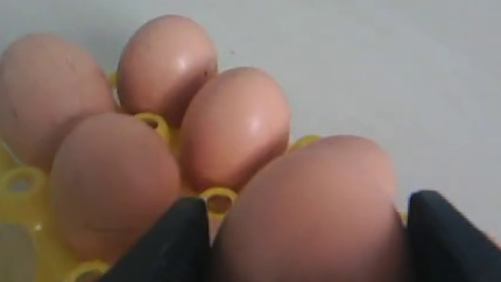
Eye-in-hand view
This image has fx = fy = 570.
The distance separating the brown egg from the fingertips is 2.4 centimetres.
